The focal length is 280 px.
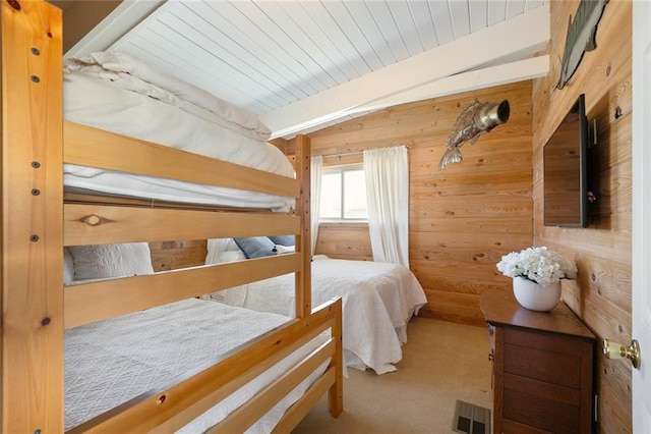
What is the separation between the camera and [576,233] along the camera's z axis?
5.05 feet

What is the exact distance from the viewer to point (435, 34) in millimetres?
2146

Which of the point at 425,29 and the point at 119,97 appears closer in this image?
the point at 119,97

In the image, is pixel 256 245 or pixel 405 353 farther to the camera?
pixel 256 245

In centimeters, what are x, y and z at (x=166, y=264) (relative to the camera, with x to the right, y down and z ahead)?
(-169, 50, 292)

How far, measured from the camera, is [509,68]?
2.27 metres

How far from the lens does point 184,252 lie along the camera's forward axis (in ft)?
10.2

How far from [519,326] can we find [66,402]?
5.76 ft

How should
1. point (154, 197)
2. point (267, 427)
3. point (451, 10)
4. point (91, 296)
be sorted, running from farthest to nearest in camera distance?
point (451, 10) → point (267, 427) → point (154, 197) → point (91, 296)

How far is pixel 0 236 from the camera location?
0.48 meters

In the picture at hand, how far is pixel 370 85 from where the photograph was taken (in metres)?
2.61

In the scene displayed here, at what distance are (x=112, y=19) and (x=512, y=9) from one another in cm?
267

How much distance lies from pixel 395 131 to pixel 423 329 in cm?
245

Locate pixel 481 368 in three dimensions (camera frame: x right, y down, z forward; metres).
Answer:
(1.24, 1.20, 2.18)

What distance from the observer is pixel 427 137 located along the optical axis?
3434 millimetres

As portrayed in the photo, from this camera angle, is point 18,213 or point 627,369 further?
point 627,369

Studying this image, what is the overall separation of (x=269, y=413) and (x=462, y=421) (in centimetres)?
122

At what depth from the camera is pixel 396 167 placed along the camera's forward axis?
11.5 feet

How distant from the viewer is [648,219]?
1.92 feet

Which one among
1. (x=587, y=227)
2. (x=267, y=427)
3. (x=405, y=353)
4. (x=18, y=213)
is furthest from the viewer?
(x=405, y=353)

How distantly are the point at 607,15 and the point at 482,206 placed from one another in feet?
7.09

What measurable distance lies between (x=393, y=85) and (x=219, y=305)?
7.63 feet

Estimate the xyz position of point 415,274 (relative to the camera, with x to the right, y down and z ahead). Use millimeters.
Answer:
(1129, 721, 3451)
